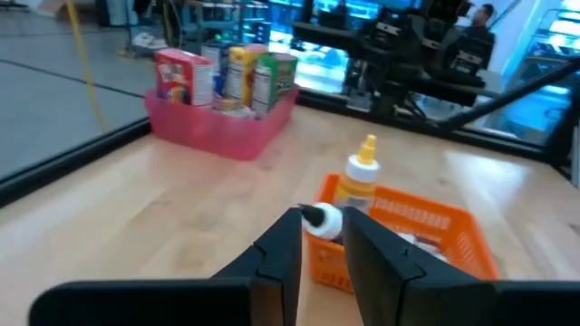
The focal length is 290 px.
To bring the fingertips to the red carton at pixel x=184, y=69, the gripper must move sixteen centimetres to the left, four centimetres up and thirty-two centimetres forward.
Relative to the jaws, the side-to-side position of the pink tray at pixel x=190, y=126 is sixteen centimetres to the left.
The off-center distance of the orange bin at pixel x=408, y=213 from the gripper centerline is eleven centimetres to the right.
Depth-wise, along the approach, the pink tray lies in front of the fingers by thirty-one centimetres.
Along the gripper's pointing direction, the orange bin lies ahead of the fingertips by eighteen centimetres.
